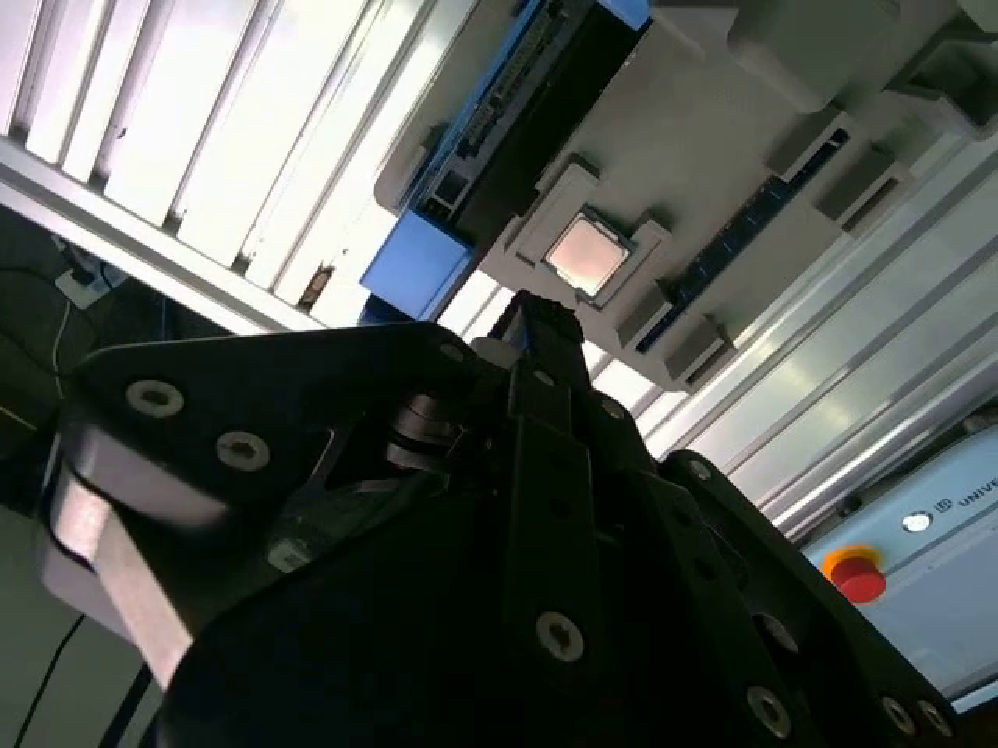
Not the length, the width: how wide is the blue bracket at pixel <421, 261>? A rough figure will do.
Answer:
2 centimetres
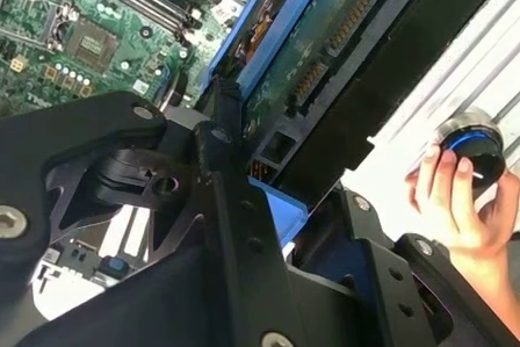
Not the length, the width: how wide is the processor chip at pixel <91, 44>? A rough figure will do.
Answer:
4 centimetres
